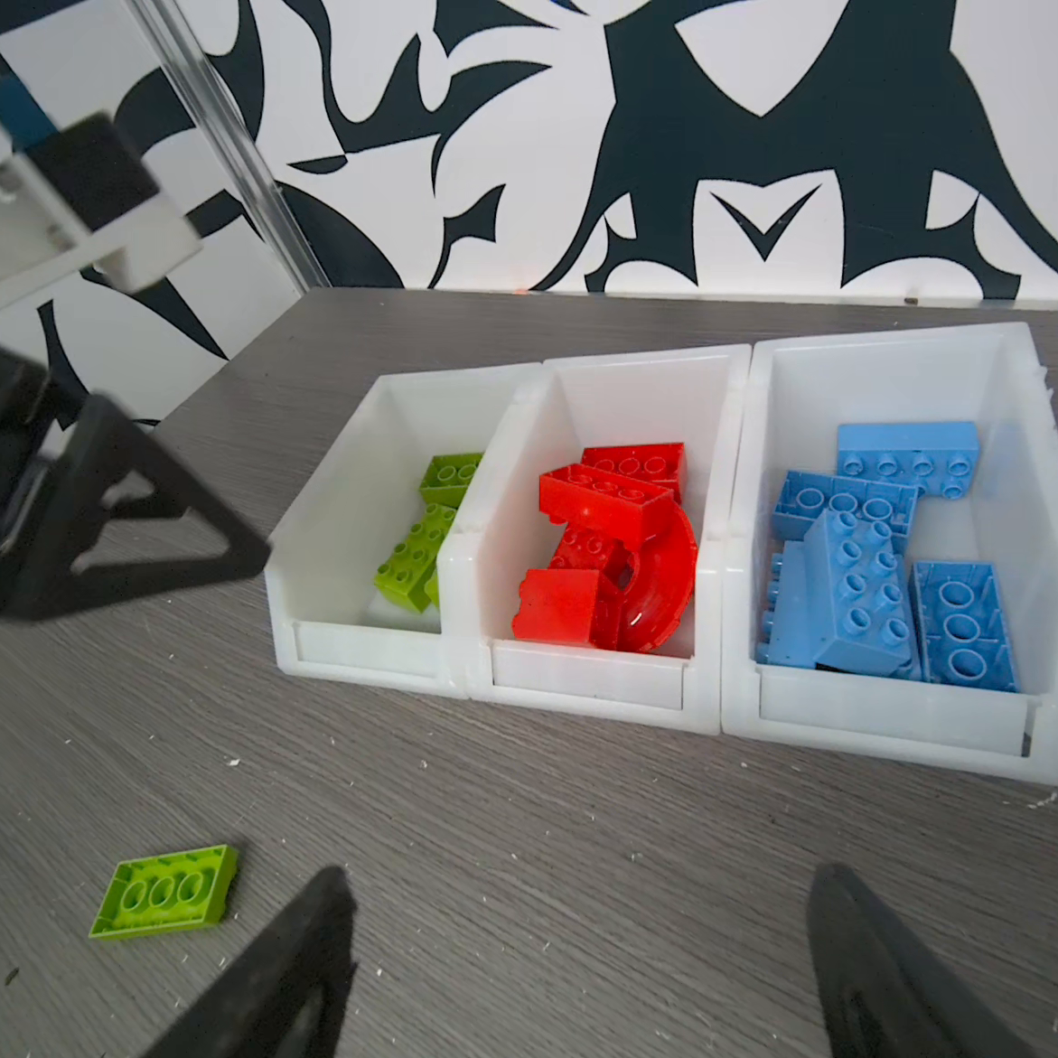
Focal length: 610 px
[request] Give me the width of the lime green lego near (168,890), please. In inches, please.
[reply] Something like 1.4 inches.
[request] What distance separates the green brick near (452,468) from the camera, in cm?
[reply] It's roughly 41.4 centimetres from the lens.
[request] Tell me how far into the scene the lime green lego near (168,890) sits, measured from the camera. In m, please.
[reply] Approximately 0.291 metres.
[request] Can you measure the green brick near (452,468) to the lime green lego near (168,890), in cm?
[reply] Just about 26.1 centimetres.
